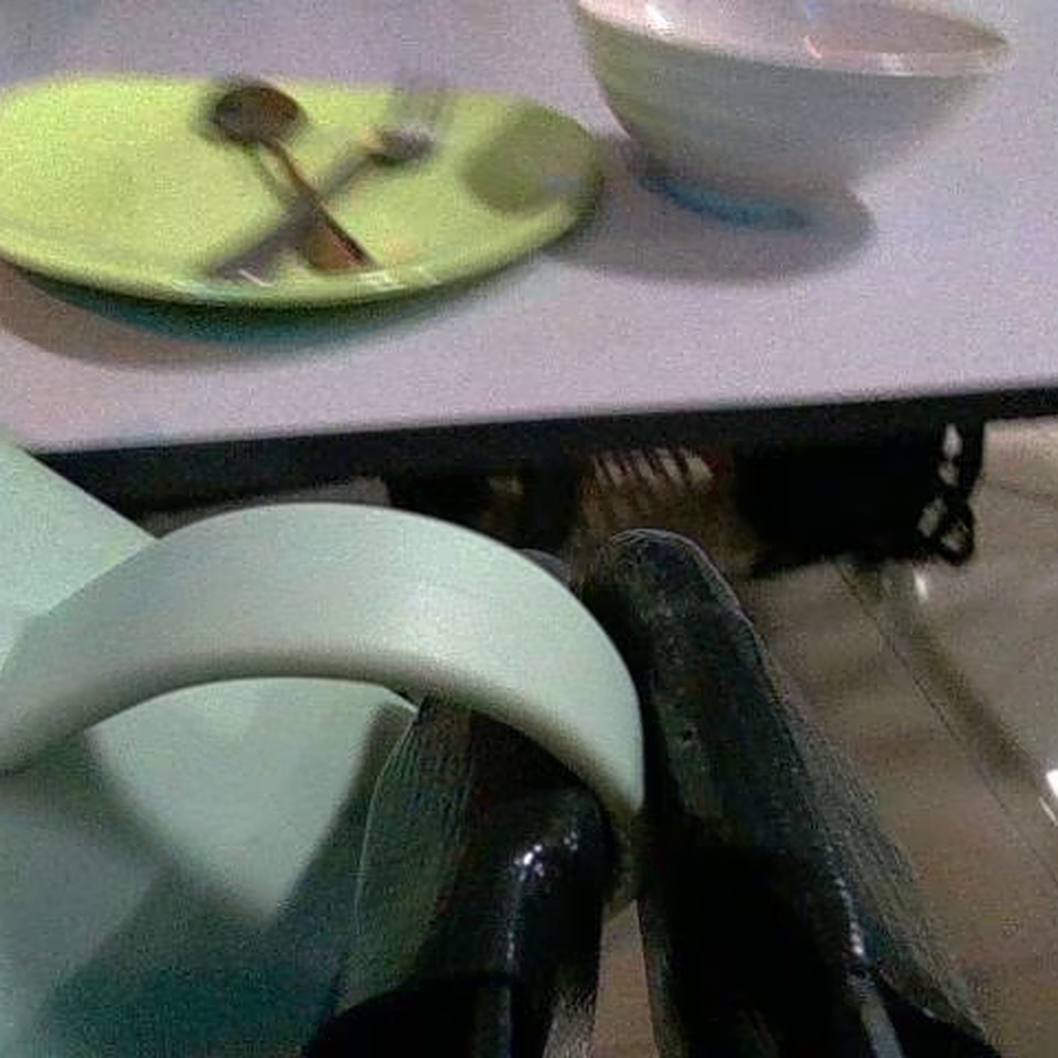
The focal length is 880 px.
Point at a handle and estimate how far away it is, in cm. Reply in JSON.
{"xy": [329, 629], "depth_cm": 5.9}
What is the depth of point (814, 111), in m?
0.28
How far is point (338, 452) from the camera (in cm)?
22.8
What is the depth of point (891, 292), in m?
0.29
